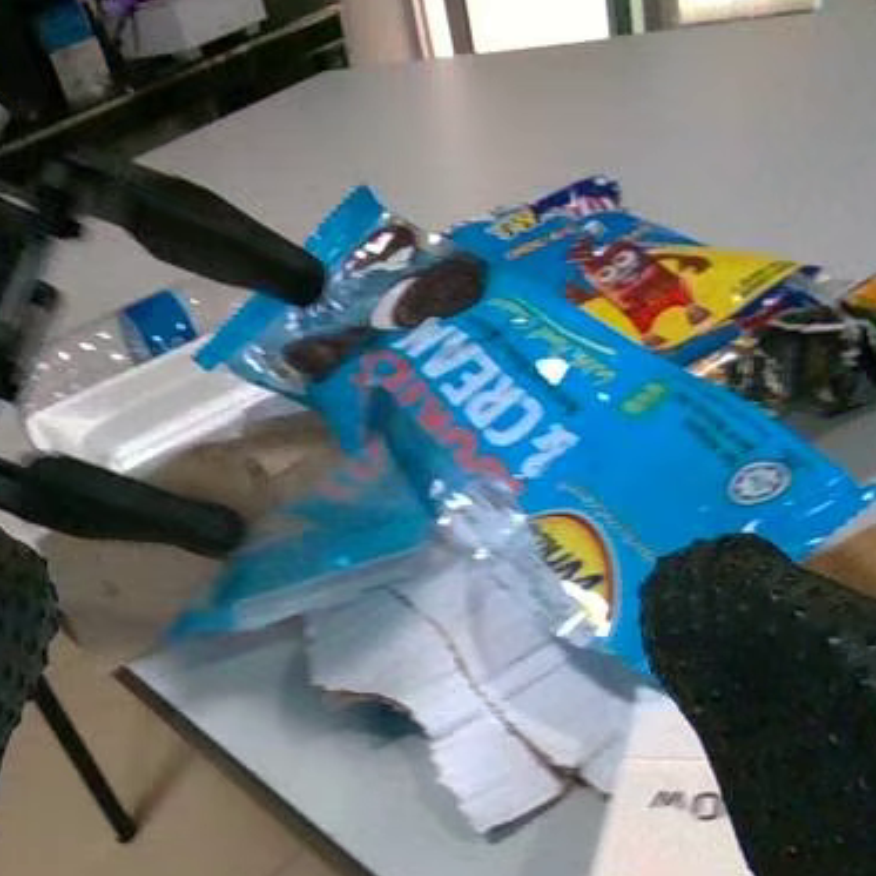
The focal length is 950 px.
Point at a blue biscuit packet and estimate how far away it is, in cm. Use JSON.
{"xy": [567, 452], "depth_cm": 23.6}
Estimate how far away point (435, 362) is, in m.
0.270
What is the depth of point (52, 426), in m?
0.368
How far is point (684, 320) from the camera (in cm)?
31.8
